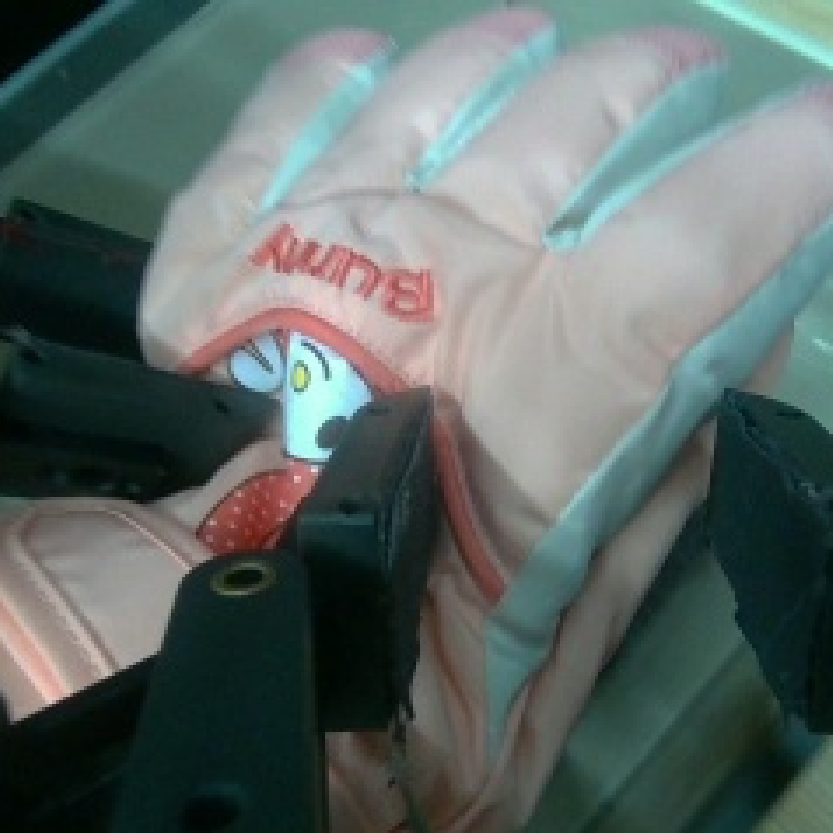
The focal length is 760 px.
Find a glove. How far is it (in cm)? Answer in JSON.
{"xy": [481, 222], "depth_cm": 10.0}
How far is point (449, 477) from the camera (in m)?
0.092
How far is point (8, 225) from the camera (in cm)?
12.4
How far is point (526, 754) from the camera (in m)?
0.097
